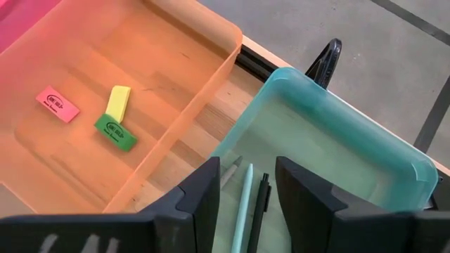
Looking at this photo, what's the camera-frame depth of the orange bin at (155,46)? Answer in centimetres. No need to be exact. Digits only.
31

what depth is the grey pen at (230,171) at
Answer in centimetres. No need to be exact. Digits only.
27

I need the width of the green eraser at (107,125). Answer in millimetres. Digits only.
20

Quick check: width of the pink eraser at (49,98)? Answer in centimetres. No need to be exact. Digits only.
2

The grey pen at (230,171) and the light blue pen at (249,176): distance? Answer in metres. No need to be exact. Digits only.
0.02

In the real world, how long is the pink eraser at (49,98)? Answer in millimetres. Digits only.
50

